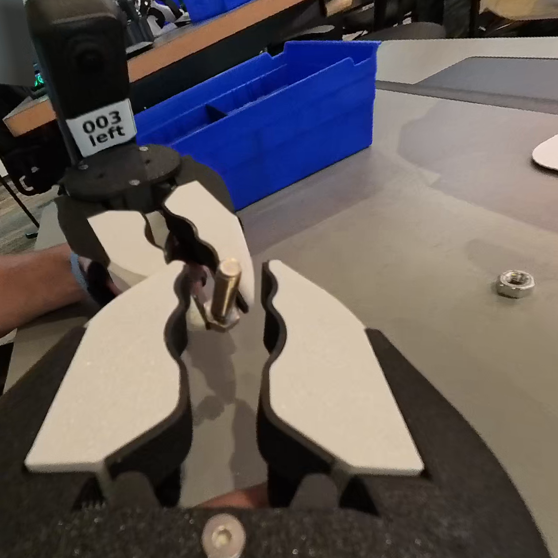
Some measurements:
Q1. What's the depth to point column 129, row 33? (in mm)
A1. Looks like 706 mm.

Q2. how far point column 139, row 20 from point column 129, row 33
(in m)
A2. 0.049 m

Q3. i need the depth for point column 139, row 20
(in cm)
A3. Around 73.1 cm.

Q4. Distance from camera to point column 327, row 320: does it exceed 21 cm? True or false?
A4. false

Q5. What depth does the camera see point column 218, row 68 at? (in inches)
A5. 28.7 in.

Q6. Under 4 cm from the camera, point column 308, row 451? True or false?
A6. false

